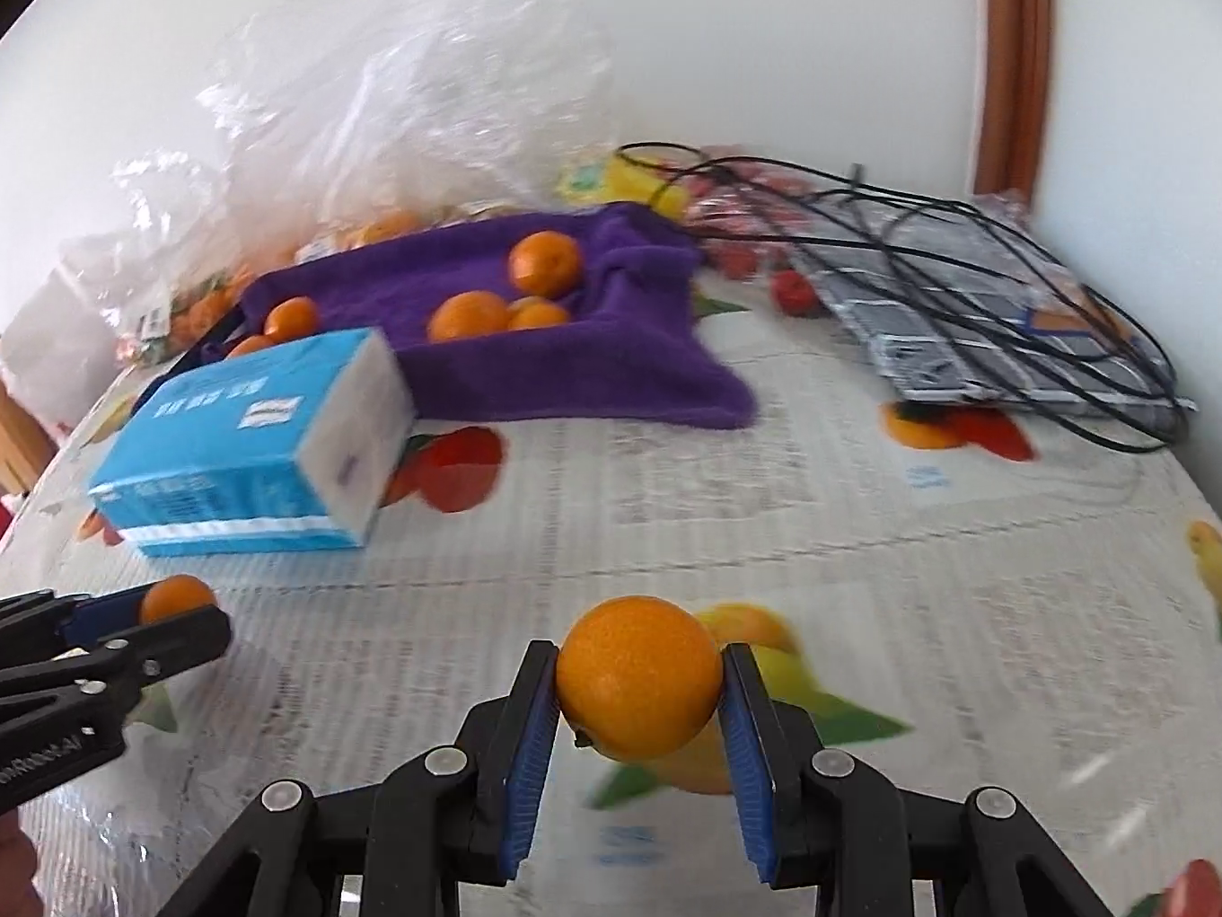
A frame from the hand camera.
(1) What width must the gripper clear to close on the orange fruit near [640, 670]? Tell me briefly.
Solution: It measures about 3.2 cm.
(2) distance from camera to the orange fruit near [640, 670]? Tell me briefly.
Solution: Approximately 9.9 cm.
